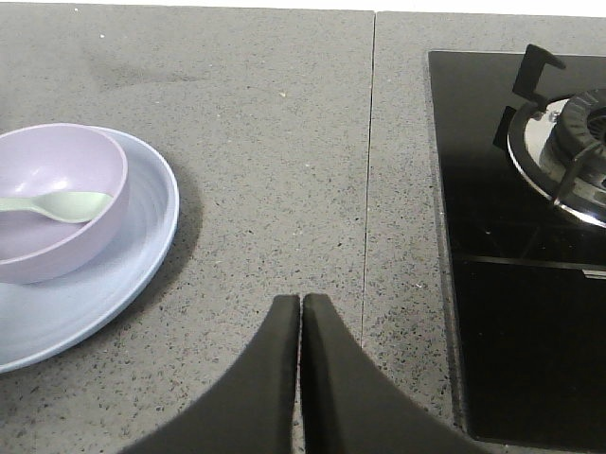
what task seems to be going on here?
it's hard to say from this one view, but it may be moving dishes around on a kitchen counter next to a stove.
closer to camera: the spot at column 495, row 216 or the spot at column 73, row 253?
spot at column 73, row 253
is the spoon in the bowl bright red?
no, it's pale green
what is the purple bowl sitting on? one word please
plate
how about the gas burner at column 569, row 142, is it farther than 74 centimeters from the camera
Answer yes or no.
No
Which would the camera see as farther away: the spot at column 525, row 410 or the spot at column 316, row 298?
spot at column 525, row 410
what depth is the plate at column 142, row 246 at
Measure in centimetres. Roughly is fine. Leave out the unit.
35
